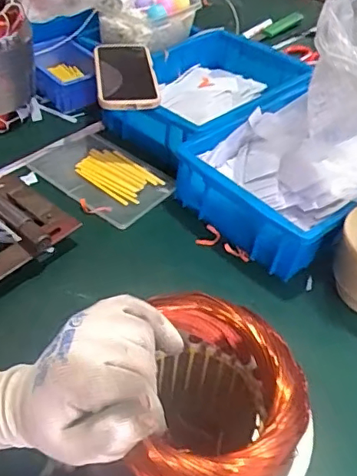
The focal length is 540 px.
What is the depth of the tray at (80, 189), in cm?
73.9
